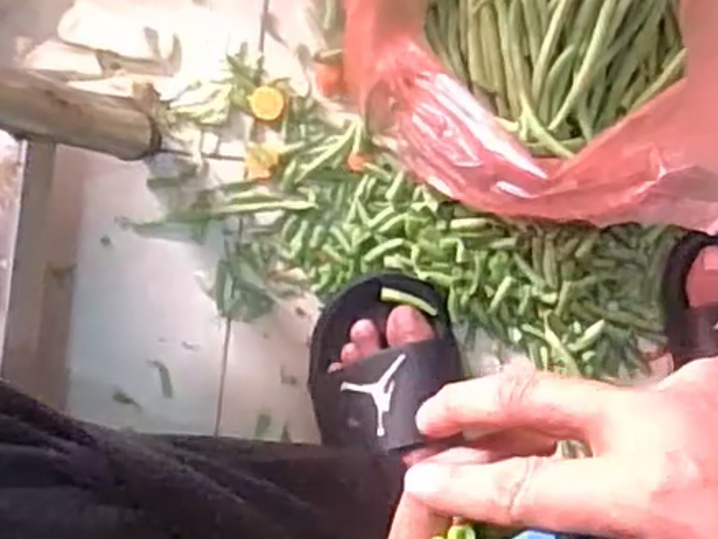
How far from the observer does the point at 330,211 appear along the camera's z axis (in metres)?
0.714

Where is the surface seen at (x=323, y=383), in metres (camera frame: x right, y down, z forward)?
(-0.024, 0.085, 0.703)

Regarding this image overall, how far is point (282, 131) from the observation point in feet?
2.385

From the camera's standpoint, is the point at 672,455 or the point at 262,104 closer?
the point at 672,455

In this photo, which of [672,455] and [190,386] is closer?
[672,455]

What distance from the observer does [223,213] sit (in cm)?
74.1

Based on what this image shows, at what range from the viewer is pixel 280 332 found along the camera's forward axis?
733 millimetres

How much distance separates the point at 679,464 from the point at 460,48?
1.574 feet

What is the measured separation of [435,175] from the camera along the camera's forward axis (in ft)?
2.106

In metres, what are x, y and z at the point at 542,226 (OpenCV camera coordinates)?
(0.136, -0.032, 0.664)

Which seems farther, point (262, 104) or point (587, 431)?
point (262, 104)

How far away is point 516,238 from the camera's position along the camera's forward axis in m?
0.670

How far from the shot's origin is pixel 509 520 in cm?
27.1

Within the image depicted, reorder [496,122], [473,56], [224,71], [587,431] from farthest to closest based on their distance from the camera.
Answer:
[224,71] → [473,56] → [496,122] → [587,431]

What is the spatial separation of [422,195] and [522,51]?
12.9 cm

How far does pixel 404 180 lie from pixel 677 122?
219 mm

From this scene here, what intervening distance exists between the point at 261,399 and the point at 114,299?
0.146m

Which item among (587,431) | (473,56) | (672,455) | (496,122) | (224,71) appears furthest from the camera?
(224,71)

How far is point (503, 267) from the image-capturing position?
674 mm

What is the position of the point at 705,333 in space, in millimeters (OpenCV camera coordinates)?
(246, 46, 629)

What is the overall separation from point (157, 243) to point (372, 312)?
0.188 m

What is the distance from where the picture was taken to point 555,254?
26.08 inches

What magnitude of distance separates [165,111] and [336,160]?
0.474 feet
